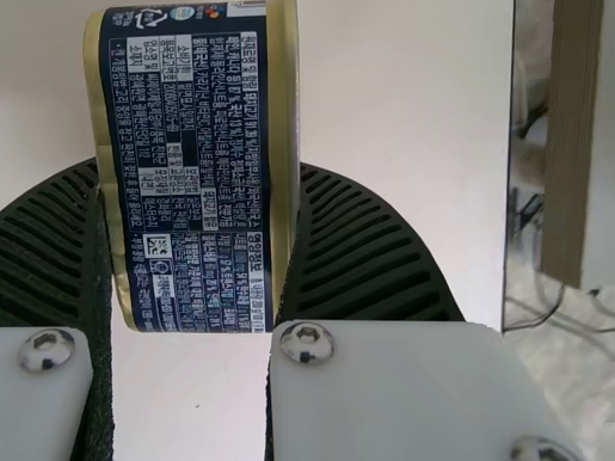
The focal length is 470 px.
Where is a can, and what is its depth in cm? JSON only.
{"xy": [192, 81], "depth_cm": 9.9}
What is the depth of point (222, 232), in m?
0.108
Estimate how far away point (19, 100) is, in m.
0.193
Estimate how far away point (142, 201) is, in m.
0.107
